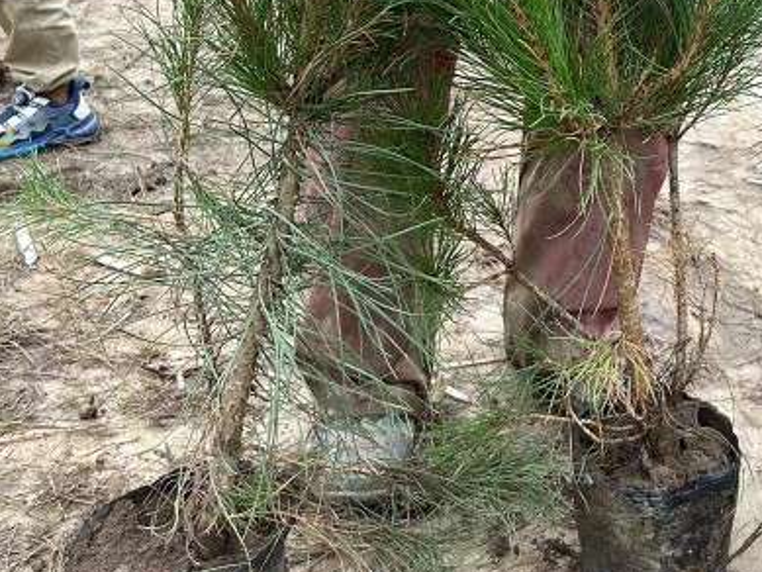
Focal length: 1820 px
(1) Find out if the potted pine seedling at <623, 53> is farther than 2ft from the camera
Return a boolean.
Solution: True
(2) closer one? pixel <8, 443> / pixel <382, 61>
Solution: Pixel <382, 61>
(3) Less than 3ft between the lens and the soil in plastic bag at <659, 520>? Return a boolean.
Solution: False
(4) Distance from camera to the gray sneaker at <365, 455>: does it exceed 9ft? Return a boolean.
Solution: False
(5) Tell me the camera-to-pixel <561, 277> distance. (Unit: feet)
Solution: 5.6ft
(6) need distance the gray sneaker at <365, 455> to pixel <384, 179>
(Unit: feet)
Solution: 0.8ft
